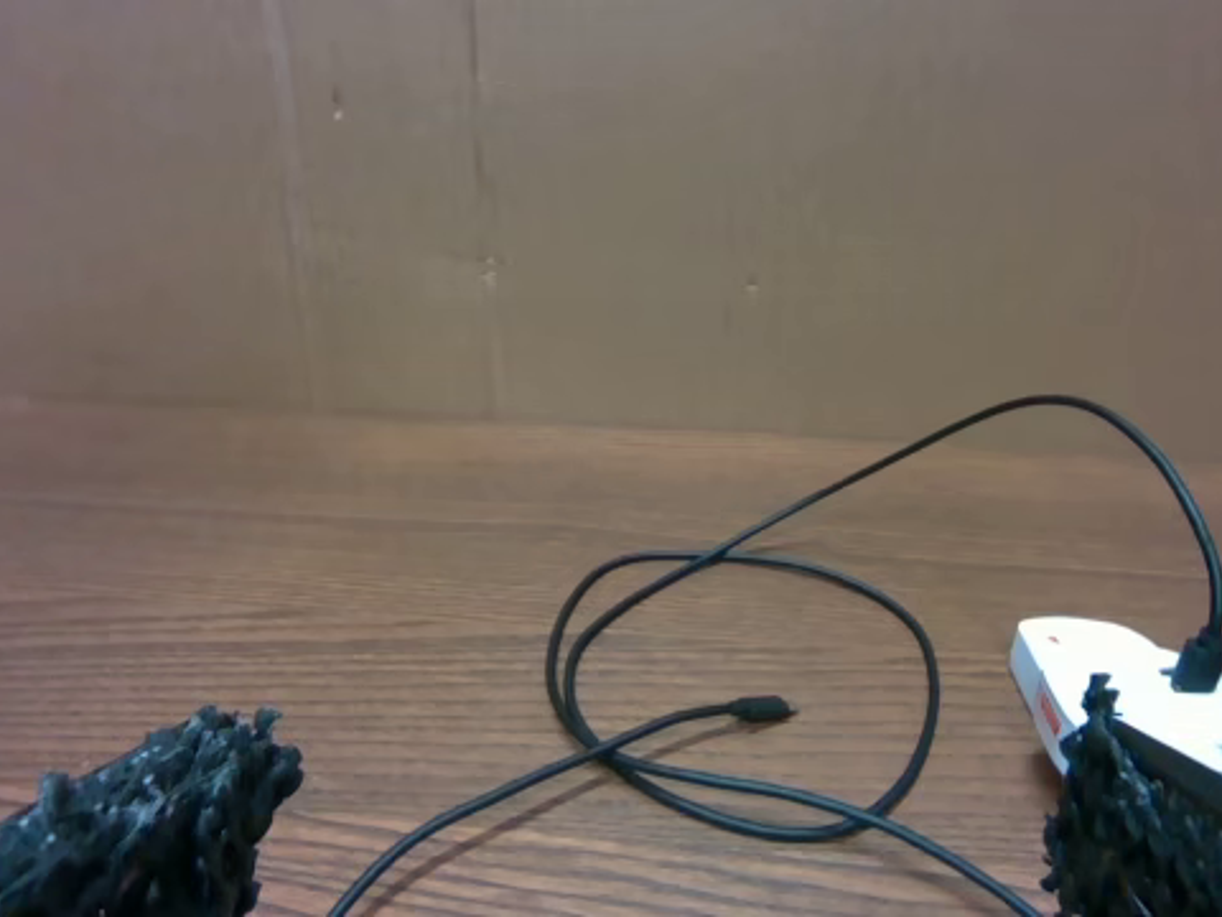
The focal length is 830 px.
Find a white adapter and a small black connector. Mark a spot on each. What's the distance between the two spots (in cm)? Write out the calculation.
White adapter: at (1067, 648), depth: about 36.1 cm
Small black connector: at (1197, 673), depth: about 29.0 cm
Gap in the image plane: about 1.5 cm
Depth gap = 36.1 - 29.0 = 7.1 cm
Distance = sqrt(gap in the image plane^2 + depth gap^2) = sqrt(1.5^2 + 7.1^2) = 7.3 cm
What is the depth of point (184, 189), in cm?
60.0
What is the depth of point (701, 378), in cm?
62.7
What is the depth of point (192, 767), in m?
0.080
